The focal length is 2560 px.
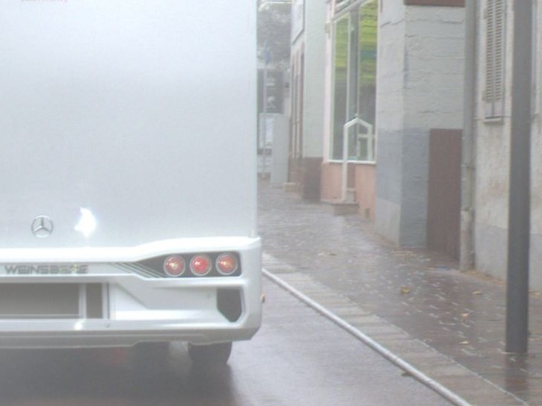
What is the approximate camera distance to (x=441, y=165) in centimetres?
2802

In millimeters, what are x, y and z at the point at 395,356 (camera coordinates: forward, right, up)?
(15817, 768, -939)

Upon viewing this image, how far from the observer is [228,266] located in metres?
12.9

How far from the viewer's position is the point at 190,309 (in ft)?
42.3

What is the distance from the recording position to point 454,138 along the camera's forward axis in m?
28.0

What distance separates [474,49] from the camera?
91.7ft

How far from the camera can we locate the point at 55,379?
502 inches

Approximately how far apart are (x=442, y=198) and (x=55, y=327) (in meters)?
15.5

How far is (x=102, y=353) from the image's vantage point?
506 inches

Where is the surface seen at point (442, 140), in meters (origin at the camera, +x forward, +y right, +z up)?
(27.98, 1.87, 0.68)

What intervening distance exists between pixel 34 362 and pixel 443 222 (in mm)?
15525

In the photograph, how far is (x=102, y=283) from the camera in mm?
12837

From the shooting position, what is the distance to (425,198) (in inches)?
1107

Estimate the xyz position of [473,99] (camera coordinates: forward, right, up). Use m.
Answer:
(27.99, 2.22, 1.13)

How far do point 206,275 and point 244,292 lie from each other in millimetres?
207
